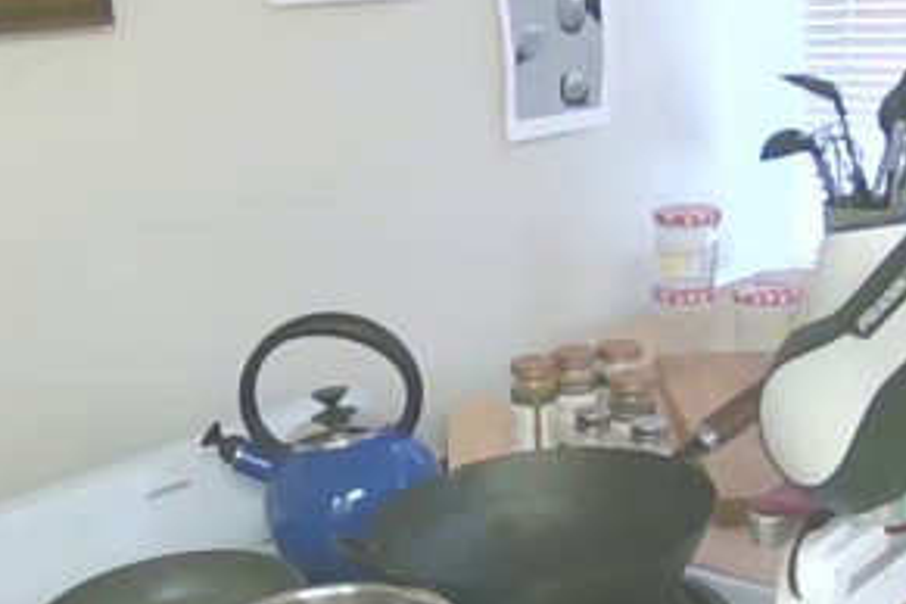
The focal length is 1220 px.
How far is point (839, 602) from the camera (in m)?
0.724
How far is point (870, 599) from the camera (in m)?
0.752
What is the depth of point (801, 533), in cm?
71.1
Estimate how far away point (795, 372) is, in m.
0.615
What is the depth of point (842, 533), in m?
0.732
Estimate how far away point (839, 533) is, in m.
0.732
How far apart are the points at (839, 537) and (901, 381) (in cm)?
18.8
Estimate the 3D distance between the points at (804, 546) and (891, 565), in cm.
8.9
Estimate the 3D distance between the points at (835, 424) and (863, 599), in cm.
19.3
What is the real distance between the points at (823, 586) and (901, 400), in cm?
17.7
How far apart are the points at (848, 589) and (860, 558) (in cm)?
2.0
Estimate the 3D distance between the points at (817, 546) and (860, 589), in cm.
4.7
